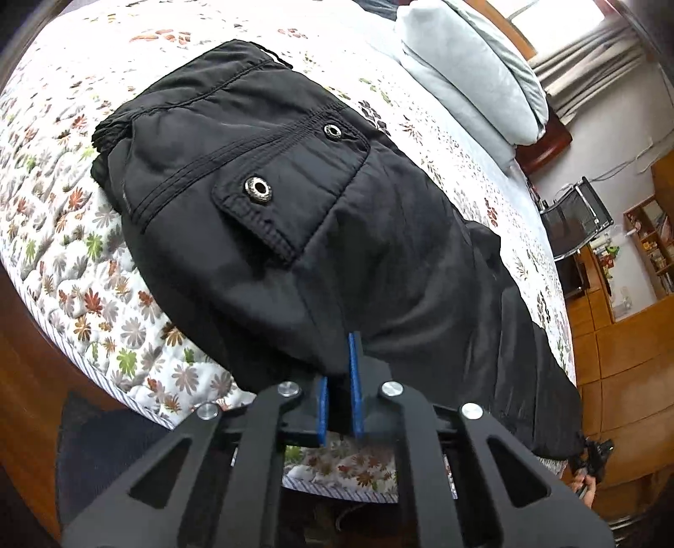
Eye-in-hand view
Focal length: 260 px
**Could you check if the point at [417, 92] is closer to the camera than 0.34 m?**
No

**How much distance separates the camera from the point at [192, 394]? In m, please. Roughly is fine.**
About 0.10 m

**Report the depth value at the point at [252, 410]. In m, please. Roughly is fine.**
About 0.06 m

